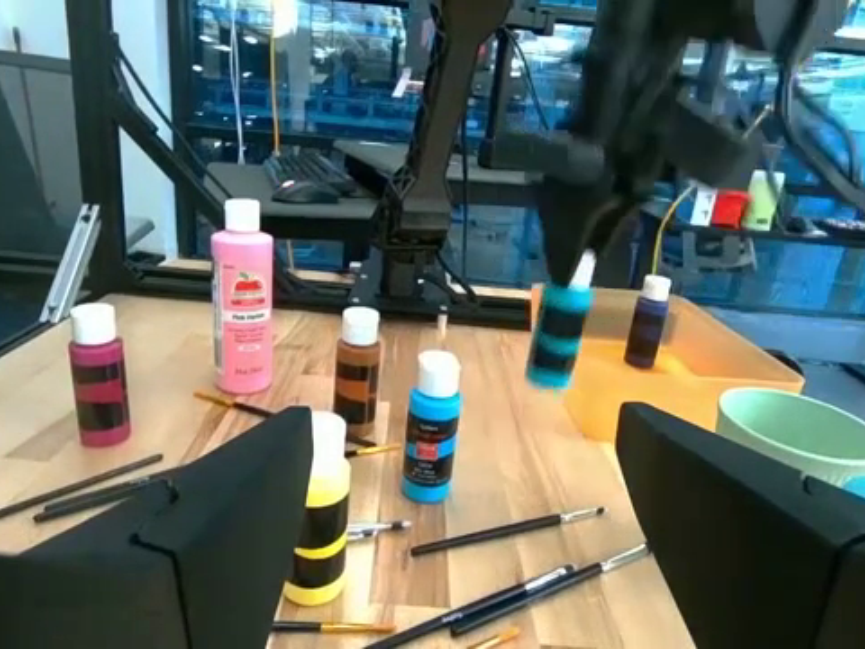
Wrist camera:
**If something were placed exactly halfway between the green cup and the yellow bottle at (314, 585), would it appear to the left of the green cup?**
yes

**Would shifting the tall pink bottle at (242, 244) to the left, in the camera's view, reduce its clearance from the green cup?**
no

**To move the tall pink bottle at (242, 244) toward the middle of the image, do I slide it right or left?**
right

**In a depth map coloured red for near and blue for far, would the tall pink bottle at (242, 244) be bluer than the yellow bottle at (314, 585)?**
yes

